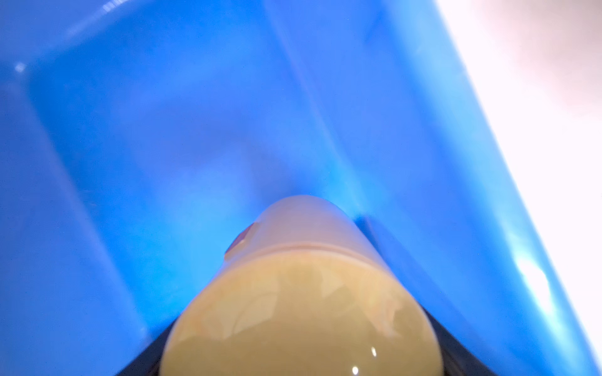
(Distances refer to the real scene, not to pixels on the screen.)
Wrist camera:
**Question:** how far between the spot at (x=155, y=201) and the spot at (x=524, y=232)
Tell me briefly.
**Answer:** Straight line: 0.258 m.

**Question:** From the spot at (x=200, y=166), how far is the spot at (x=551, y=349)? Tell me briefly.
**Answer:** approx 0.241 m

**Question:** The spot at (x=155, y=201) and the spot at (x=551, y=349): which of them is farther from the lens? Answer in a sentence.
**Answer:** The more distant is the spot at (x=155, y=201).

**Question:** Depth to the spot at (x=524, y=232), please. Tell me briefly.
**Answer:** Roughly 0.079 m.

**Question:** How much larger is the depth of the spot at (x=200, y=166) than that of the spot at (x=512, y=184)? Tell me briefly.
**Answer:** by 0.123 m

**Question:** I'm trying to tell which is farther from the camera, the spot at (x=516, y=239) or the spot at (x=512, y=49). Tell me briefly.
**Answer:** Probably the spot at (x=512, y=49).

